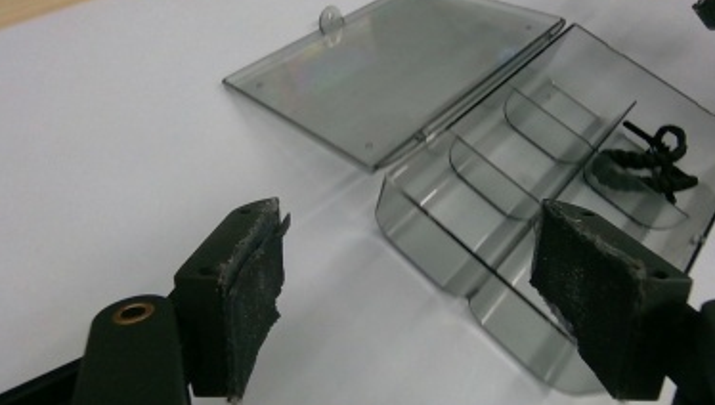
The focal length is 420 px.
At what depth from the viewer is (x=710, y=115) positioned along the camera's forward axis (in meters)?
0.231

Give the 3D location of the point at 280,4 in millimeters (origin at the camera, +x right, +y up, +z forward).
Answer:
(-55, 141, 297)

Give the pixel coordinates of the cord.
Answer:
[649,163]

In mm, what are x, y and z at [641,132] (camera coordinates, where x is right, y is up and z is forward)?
(184, 45, 260)

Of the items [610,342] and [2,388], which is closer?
[610,342]

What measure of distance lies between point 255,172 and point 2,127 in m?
0.130

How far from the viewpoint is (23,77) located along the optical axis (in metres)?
0.236

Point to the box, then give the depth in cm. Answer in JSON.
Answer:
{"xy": [515, 182], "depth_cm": 24.0}

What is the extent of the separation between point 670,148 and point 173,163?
11.59 inches

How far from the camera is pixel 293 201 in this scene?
0.219 metres

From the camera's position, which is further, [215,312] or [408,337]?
[408,337]

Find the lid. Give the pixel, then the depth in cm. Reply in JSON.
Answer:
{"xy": [398, 65], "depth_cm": 28.2}

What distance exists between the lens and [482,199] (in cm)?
23.2

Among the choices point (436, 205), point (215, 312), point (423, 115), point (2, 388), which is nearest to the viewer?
point (215, 312)

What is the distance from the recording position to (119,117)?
23.2cm

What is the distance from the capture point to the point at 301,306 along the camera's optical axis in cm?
19.2

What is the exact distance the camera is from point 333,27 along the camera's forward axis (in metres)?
0.292

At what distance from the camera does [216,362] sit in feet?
0.229

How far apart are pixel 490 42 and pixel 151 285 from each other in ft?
0.901

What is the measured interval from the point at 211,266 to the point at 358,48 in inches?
9.65
